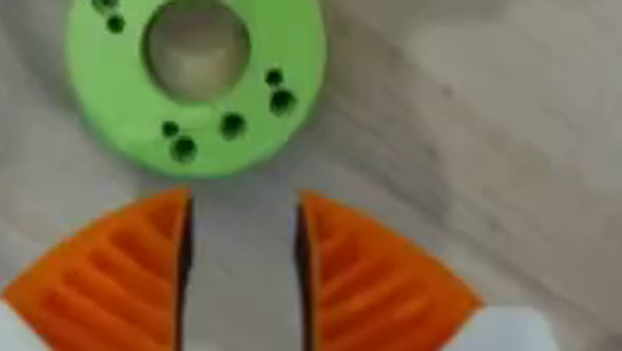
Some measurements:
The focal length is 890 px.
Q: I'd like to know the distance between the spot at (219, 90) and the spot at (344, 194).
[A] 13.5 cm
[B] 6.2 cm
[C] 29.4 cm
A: [B]
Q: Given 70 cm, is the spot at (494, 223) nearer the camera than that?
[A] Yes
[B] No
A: [A]
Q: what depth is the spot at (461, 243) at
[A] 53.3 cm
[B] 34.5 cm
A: [B]
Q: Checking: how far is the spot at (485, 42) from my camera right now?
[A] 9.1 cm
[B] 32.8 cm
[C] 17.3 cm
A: [B]
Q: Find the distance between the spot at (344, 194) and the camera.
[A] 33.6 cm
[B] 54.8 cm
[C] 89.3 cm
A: [A]
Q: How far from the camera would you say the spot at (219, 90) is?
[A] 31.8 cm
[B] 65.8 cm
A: [A]
